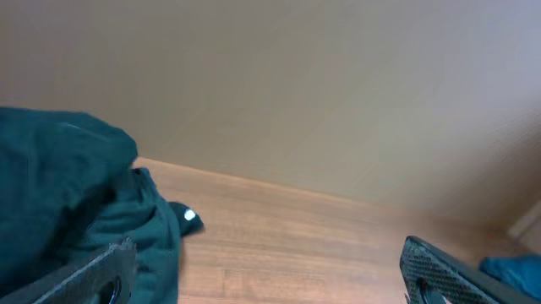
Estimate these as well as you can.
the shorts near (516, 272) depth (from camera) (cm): 55
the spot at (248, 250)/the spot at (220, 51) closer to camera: spot at (248, 250)
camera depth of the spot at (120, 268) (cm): 9
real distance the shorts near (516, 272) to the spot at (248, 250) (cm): 55
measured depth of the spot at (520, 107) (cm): 69
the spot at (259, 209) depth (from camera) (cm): 58
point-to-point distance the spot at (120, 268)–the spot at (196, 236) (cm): 40
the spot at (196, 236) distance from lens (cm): 46
